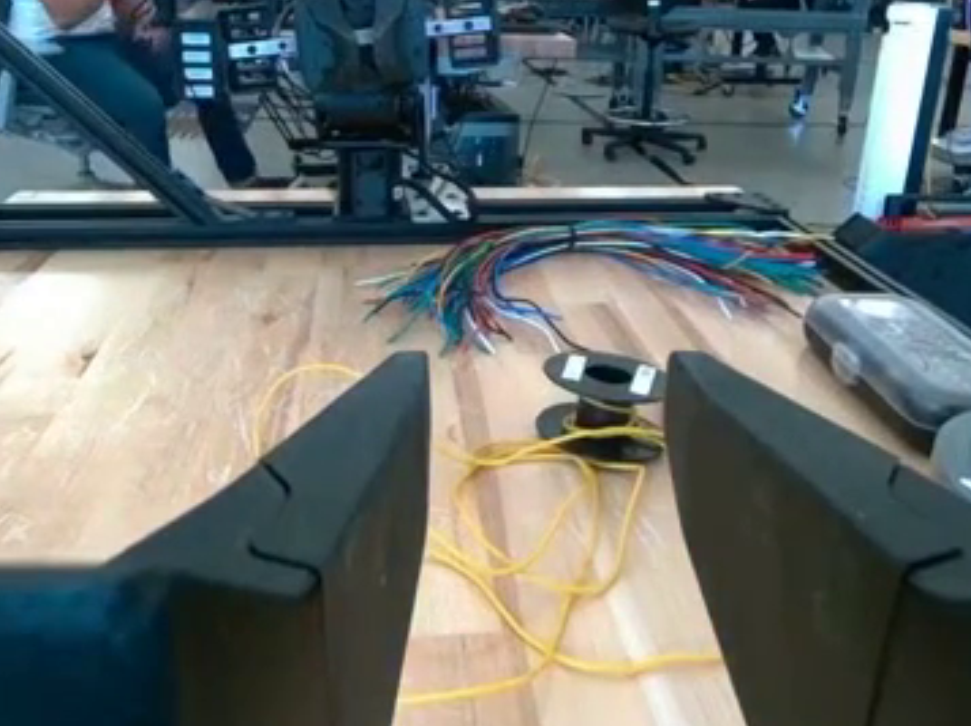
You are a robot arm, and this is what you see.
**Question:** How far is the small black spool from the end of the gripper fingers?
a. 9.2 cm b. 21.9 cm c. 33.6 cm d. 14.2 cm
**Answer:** c. 33.6 cm

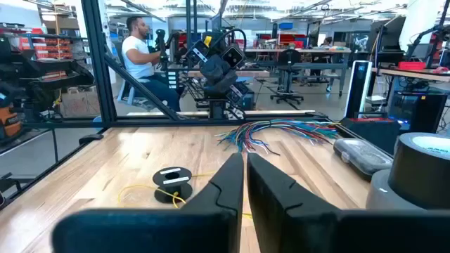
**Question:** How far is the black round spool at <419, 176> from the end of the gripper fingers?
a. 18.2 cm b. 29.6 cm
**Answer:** b. 29.6 cm

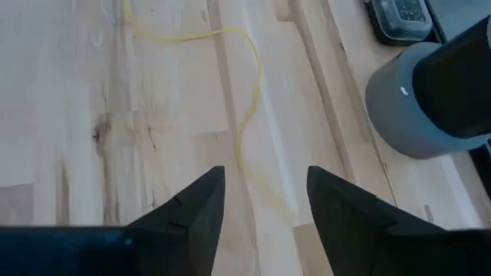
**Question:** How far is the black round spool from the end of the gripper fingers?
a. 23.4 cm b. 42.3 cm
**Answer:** a. 23.4 cm

